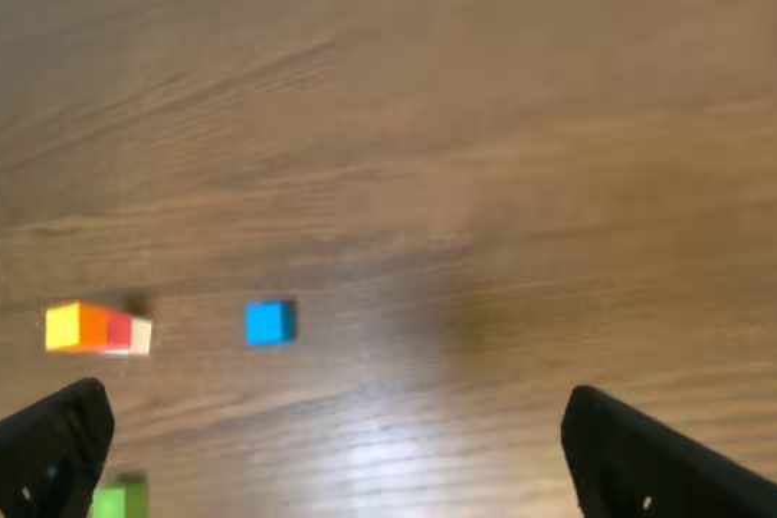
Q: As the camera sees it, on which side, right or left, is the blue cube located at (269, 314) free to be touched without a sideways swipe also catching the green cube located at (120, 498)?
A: Right
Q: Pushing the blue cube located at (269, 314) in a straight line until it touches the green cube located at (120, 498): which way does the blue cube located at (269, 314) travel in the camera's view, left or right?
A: Left
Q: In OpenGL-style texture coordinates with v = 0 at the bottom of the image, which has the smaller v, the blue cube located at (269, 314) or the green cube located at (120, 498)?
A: The green cube
